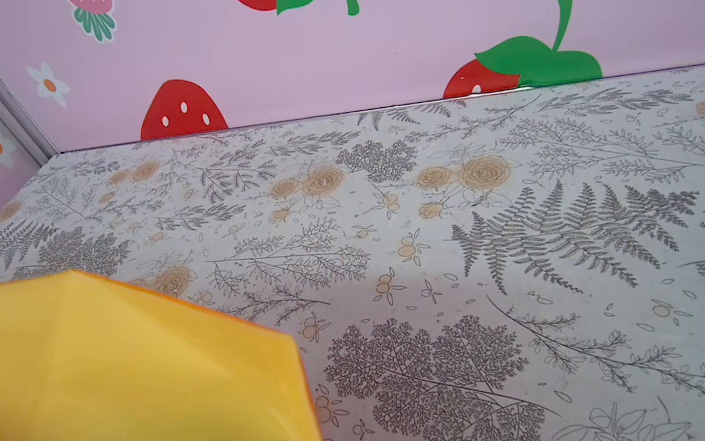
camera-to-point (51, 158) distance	64.0 cm.
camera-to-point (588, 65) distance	45.6 cm.
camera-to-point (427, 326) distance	28.2 cm.
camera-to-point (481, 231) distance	33.0 cm.
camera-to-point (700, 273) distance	26.8 cm.
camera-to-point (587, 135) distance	38.0 cm.
